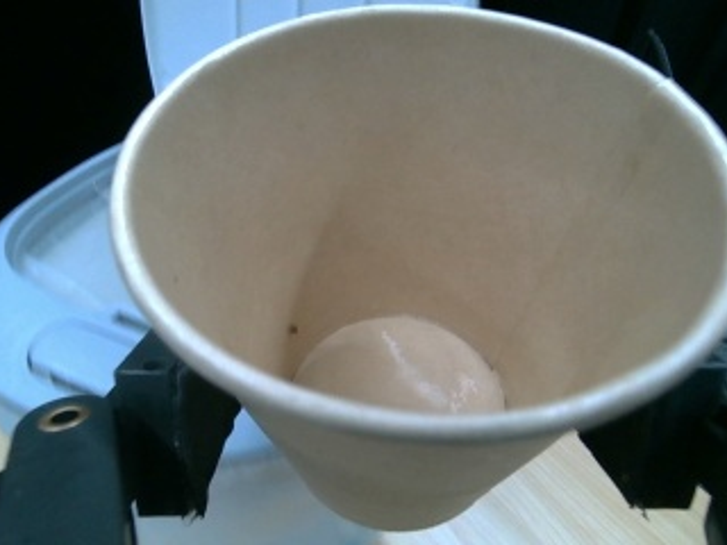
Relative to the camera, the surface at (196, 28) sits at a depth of 24cm.
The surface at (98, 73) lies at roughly 114cm from the camera.
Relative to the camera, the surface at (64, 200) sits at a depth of 23cm.
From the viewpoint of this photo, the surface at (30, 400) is 15cm away.
